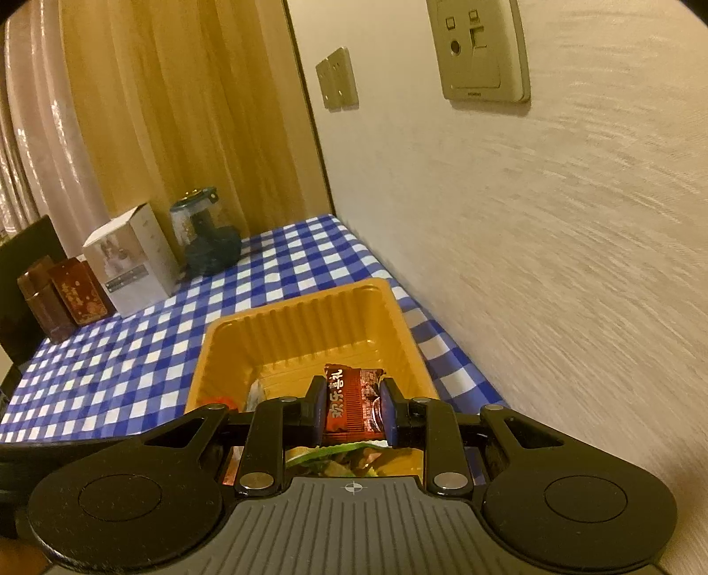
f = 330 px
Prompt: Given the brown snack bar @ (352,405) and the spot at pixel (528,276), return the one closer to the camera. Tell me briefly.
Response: The brown snack bar @ (352,405) is nearer.

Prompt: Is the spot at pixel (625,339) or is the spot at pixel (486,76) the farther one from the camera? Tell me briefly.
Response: The spot at pixel (486,76) lies farther out.

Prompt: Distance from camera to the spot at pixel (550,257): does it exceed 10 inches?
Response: nope

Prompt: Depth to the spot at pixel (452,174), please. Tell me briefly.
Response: It's about 9.7 inches away.

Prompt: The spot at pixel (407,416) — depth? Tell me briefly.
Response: Close to 3.8 inches.

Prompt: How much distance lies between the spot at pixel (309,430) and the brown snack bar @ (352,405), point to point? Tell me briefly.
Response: Best guess: 1.6 inches.

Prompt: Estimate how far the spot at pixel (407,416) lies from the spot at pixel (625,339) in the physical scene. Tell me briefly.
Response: I get 5.2 inches.

